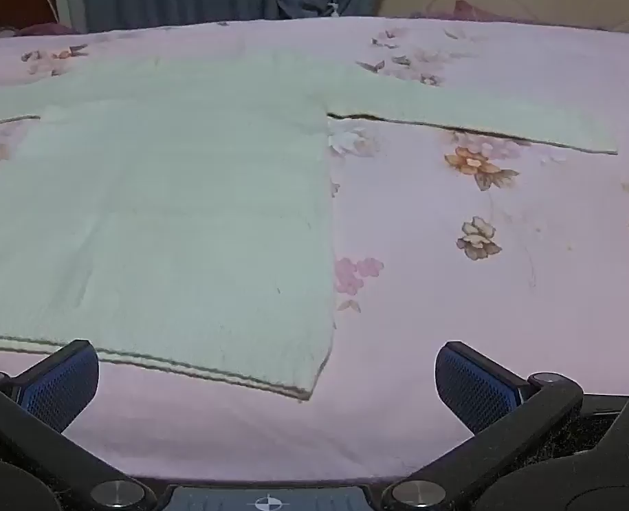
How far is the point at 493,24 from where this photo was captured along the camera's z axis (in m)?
0.914

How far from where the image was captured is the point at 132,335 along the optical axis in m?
0.322

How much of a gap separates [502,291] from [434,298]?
2.19 inches

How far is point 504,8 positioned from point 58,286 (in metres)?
2.052

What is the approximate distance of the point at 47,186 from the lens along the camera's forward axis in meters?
0.455

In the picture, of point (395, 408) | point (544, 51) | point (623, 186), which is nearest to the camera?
point (395, 408)

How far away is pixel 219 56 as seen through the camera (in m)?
0.734

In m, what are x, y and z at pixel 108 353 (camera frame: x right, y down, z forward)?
(-0.133, 0.065, 0.310)

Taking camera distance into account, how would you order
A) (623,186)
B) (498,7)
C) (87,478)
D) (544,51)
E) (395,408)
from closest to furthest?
(87,478) < (395,408) < (623,186) < (544,51) < (498,7)

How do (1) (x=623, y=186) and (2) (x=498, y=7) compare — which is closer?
(1) (x=623, y=186)

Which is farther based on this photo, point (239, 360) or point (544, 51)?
point (544, 51)

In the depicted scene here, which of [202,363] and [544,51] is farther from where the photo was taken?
[544,51]

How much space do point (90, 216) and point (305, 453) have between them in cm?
28.4

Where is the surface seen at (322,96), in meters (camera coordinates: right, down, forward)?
(0.012, -0.200, 0.625)

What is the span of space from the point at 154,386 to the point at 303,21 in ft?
2.573

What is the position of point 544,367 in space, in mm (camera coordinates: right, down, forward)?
(158, 77, 318)

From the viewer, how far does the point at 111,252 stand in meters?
0.385

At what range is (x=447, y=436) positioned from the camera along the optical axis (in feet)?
0.927

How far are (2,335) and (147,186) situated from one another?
0.204 m

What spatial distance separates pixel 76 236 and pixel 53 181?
4.24 inches

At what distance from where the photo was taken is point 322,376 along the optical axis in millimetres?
313

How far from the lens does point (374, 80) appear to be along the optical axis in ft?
2.199

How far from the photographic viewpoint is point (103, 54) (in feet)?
2.467
